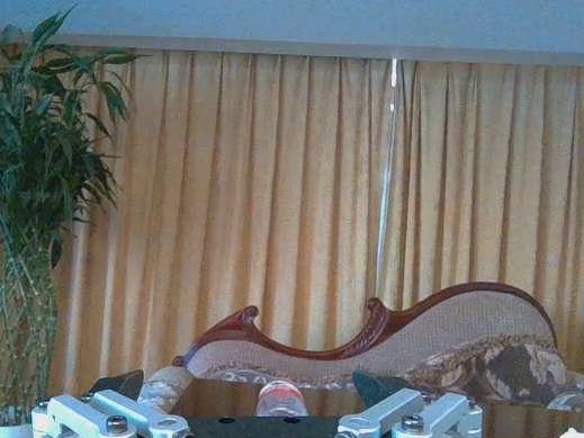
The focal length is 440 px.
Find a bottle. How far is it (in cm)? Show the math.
Location: (278, 399)
Endpoints: (259, 398), (303, 398)
Size in the image = 303 - 259 = 44 px
True size: about 5.8 cm
Distance = focal length * true size / size in the image = 440 * 5.8 / 44 = 58.0 cm
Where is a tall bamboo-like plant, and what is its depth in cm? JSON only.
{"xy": [24, 152], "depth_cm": 180.8}
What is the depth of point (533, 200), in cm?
249.5
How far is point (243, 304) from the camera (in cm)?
255.4
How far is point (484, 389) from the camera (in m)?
1.682
